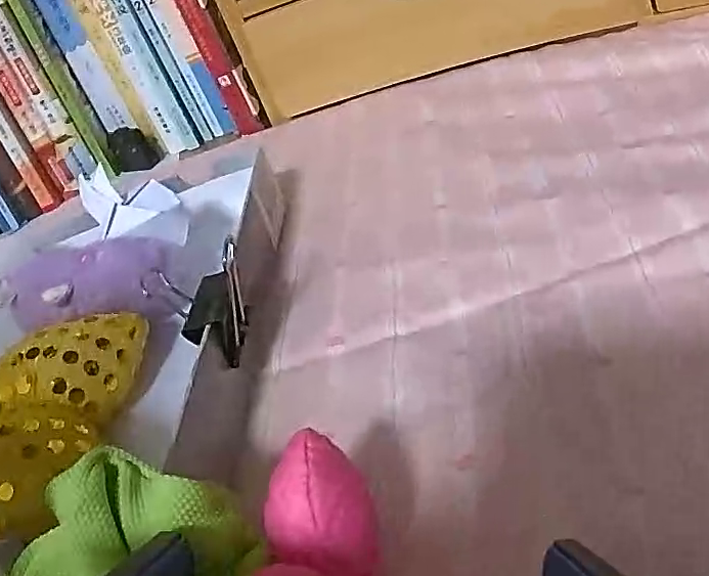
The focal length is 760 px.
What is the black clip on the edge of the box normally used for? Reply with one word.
Fastening
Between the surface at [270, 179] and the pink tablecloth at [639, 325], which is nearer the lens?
pink tablecloth at [639, 325]
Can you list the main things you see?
Books, a box, a binder clip, soft colourful items, pink cloth
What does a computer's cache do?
It keeps frequently used data close at hand so it can be reached faster.
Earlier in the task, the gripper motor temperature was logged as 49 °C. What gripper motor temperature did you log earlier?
49 °C
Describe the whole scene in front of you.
A pale pink cloth covers the surface, with a row of books and a wooden piece of furniture at the back. On the left is a white box with a black clip on its edge, along with a folded white paper shape and soft purple and shiny gold items. Bright green and pink soft items are near the bottom, close to the dark tips of the gripper.
